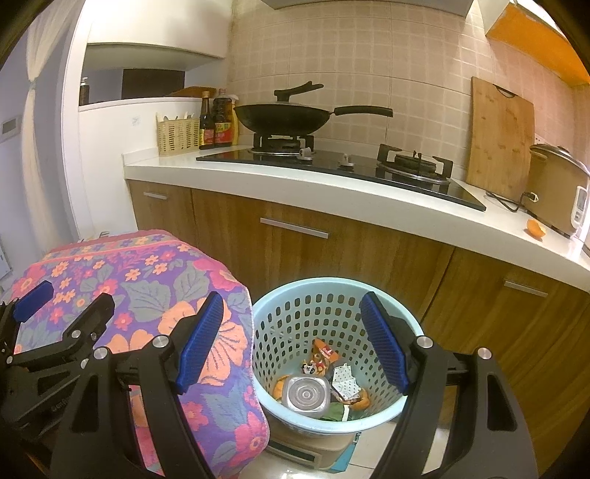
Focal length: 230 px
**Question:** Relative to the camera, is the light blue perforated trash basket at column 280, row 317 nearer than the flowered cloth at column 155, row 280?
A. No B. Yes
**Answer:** A.

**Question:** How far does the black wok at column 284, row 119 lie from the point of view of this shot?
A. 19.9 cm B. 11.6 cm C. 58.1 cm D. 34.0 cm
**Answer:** C.

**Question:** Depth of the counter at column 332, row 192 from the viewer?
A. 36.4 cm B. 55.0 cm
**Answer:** A.

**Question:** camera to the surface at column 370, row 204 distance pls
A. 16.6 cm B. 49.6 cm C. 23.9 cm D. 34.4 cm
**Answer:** D.

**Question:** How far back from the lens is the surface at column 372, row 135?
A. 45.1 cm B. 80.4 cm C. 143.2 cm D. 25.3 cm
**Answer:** B.

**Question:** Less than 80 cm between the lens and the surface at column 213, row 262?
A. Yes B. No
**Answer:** A.

